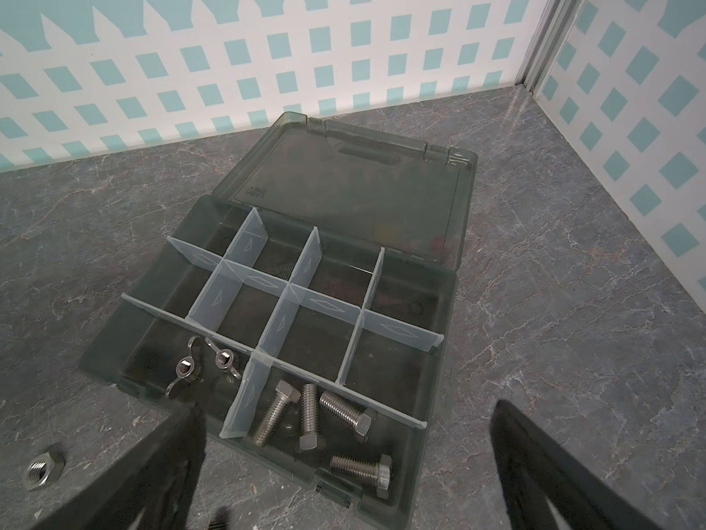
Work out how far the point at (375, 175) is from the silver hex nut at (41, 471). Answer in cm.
44.1 cm.
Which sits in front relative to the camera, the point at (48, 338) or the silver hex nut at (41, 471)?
The silver hex nut at (41, 471).
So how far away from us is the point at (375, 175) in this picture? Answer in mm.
409 mm.
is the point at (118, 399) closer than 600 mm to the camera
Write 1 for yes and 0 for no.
1
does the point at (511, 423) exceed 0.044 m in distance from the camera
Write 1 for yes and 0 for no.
1
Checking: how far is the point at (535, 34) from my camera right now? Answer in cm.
47.2 cm.
